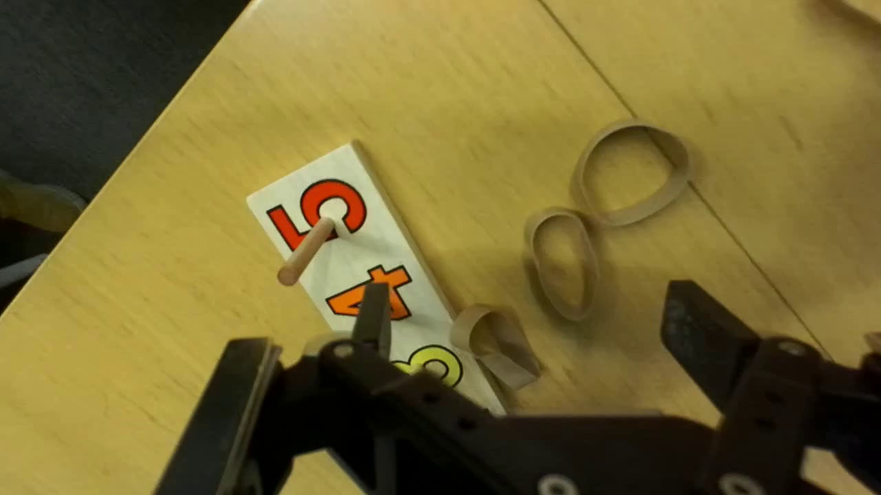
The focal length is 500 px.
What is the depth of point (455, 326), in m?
0.227
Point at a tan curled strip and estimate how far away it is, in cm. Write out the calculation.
Position in the image: (512, 363)
Edge pixels: (483, 364), (515, 323)
Size in pixels = √((515 − 483)² + (364 − 323)²) = 52 px
Real size ≈ 2.5 cm
Distance = focal length × real size ÷ size in pixels = 500 × 2.5 ÷ 52 = 24.0 cm
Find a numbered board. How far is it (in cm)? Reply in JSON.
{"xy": [368, 253], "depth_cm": 21.6}
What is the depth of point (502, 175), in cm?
21.1
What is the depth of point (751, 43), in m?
0.185
